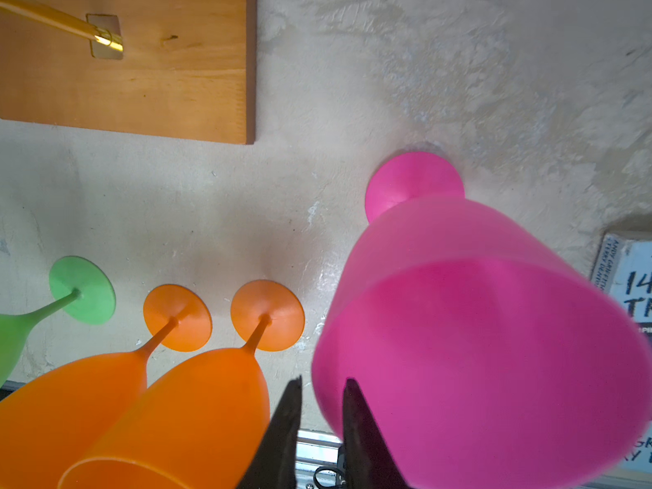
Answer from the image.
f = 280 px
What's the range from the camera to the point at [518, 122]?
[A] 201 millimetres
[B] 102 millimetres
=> [A] 201 millimetres
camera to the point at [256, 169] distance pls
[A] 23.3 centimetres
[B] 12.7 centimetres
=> [A] 23.3 centimetres
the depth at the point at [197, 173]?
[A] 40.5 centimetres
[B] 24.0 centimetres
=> [B] 24.0 centimetres
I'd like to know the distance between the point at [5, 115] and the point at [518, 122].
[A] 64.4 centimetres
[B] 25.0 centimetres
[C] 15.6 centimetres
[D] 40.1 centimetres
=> [D] 40.1 centimetres
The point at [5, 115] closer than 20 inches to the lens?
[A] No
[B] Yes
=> [B] Yes
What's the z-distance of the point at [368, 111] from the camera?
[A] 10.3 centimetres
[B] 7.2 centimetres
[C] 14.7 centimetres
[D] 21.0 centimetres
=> [D] 21.0 centimetres
